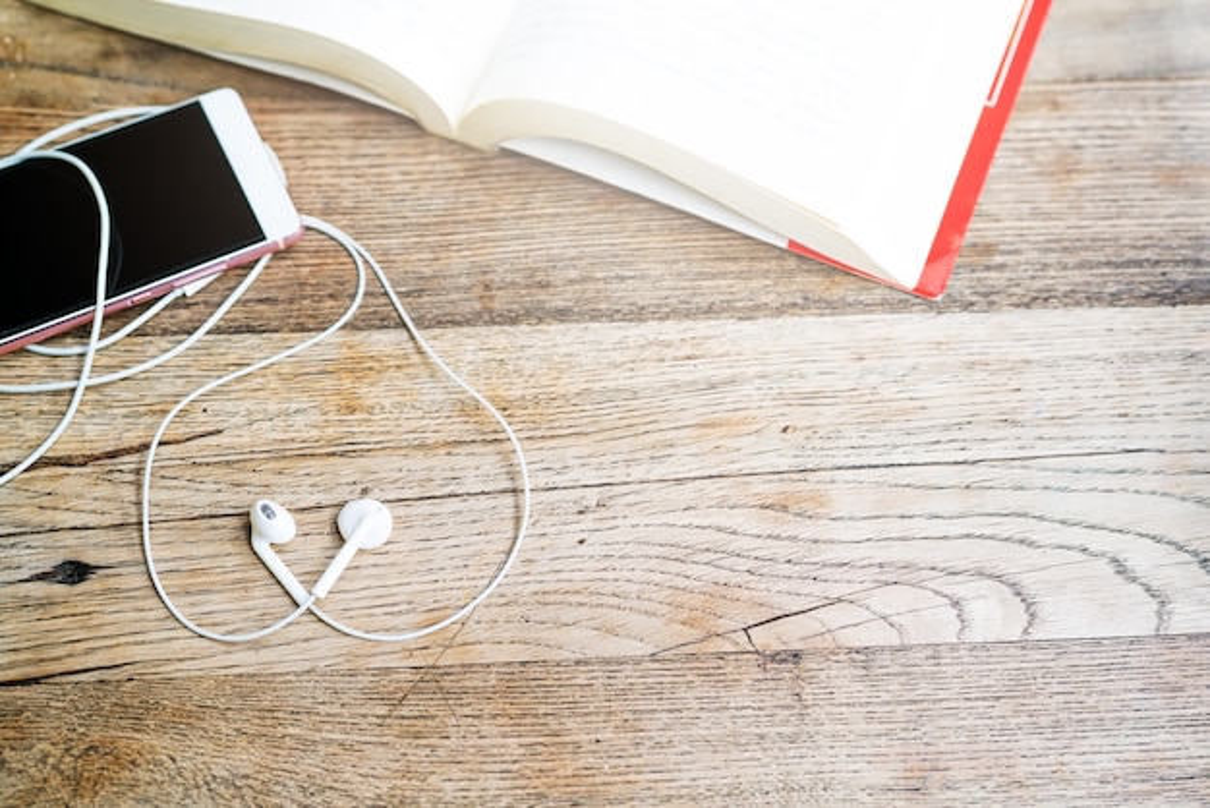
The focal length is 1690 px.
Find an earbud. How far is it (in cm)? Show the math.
Position in the image: (275, 534)
Edge pixels: (259, 499), (298, 604)
Size in pixels = √((298 − 259)² + (604 − 499)²) = 112 px
Physical size ≈ 3.8 cm
Depth = focal length × physical size ÷ size in pixels = 1690 × 3.8 ÷ 112 = 57.3 cm
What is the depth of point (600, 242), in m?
0.63
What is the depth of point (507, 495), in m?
0.60
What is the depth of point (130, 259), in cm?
60.4
